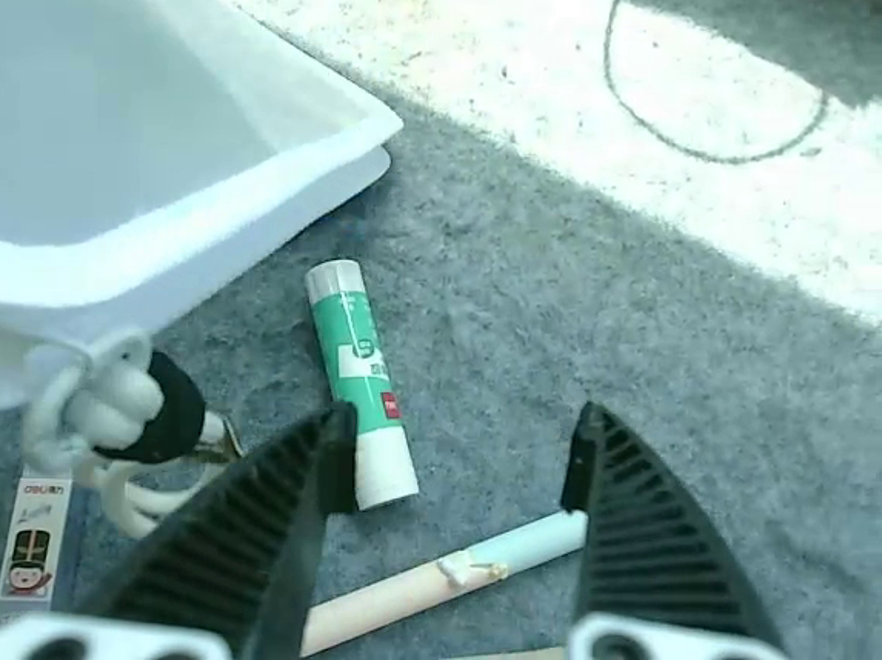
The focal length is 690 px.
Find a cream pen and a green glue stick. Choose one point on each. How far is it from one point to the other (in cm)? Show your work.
Cream pen: at (436, 583), depth ≈ 21.2 cm
Green glue stick: at (354, 383), depth ≈ 22.4 cm
Difference in the image plane ≈ 6.5 cm
Depth difference = 22.4 - 21.2 = 1.2 cm
Total distance = √(difference in the image plane² + depth difference²) = √(6.5² + 1.2²) = 6.6 cm
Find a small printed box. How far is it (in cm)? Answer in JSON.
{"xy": [33, 545], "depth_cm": 20.6}
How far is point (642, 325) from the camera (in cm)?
25.3
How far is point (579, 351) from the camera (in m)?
0.25
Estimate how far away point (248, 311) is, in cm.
24.9
